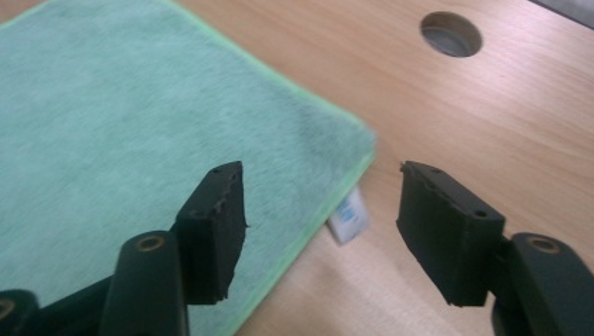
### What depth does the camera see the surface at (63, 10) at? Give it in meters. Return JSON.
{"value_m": 0.215}

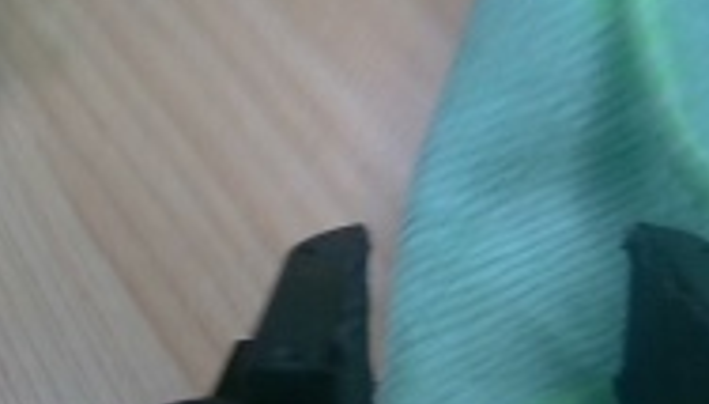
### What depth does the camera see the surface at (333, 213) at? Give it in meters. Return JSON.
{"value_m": 0.145}

